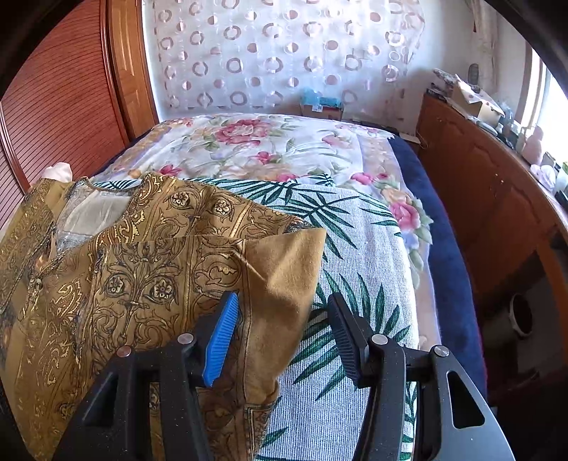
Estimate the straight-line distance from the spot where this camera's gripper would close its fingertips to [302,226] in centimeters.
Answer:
6.3

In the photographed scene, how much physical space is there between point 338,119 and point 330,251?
1507mm

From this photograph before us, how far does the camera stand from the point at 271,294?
0.377 ft

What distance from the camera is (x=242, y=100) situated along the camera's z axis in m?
1.526

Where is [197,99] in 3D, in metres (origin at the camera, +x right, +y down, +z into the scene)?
(-0.737, -1.255, 1.529)

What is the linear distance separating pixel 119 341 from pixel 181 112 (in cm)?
215.2

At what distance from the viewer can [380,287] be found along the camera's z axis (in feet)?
0.465

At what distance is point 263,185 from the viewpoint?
0.670 feet

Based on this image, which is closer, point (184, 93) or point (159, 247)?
point (159, 247)

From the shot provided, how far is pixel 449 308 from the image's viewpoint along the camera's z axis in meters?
0.367

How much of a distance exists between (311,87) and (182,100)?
3.702ft

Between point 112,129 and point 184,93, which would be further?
point 184,93

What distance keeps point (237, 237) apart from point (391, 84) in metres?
1.791

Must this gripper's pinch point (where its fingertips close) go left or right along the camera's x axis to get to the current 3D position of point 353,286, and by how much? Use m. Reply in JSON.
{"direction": "right", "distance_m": 0.047}

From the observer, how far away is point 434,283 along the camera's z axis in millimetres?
416

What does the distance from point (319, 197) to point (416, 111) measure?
1.827 meters

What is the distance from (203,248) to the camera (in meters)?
0.137

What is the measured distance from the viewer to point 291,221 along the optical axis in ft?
0.552

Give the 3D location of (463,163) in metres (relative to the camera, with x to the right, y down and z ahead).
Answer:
(1.036, -0.457, 0.889)

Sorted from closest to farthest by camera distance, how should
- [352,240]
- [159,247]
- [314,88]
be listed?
[159,247]
[352,240]
[314,88]

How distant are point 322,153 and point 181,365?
2.722 ft

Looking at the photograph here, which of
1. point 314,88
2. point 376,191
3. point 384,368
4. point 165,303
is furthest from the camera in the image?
point 314,88

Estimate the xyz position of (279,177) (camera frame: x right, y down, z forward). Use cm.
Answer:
(-0.8, -20.0, 65.4)

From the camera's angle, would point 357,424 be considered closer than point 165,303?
Yes

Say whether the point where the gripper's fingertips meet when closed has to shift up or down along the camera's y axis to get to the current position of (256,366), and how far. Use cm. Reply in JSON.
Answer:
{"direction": "down", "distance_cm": 2.5}

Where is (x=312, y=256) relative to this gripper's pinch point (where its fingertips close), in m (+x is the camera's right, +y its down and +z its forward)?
(0.017, -0.028, 0.000)

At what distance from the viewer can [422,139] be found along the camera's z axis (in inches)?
52.65
